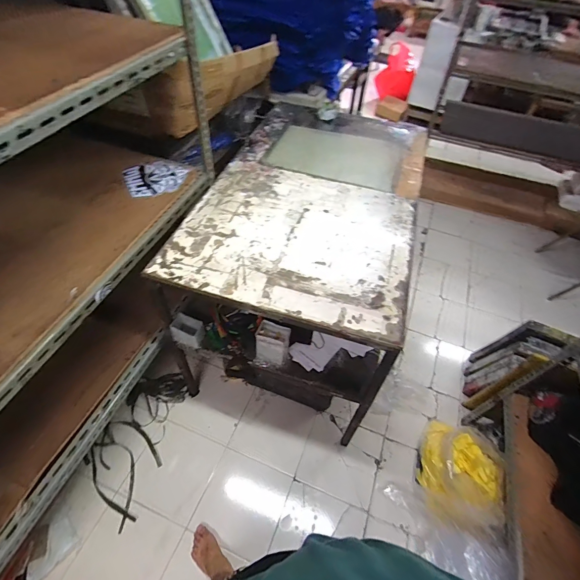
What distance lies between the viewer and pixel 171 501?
4.336ft

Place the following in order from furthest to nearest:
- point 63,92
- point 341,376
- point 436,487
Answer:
point 436,487 > point 341,376 > point 63,92

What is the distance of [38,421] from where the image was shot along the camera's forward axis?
3.916 feet

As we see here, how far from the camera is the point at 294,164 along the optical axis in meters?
1.521

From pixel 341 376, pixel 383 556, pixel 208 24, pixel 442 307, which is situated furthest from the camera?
pixel 442 307

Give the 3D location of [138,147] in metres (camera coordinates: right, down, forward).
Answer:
(-0.541, -0.507, 1.225)

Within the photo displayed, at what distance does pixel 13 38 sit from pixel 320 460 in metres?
1.676

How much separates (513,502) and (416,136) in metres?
1.430

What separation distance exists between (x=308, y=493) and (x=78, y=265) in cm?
118.4

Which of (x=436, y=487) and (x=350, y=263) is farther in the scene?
(x=436, y=487)

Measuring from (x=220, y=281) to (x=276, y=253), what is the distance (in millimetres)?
190

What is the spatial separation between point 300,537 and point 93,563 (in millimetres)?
732

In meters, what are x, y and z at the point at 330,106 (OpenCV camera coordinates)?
(0.196, -0.889, 1.665)

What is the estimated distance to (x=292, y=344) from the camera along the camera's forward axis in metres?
1.193

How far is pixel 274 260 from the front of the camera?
99.2 cm

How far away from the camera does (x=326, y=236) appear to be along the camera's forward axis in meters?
1.084

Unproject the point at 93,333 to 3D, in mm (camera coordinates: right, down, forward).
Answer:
(-779, 174, 1364)

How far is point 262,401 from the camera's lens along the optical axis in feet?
5.128

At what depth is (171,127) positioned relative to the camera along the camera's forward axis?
1.211 meters

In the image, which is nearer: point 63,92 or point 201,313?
point 63,92

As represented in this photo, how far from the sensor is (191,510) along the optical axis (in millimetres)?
1306

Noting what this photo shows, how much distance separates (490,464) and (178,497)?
1.191 m
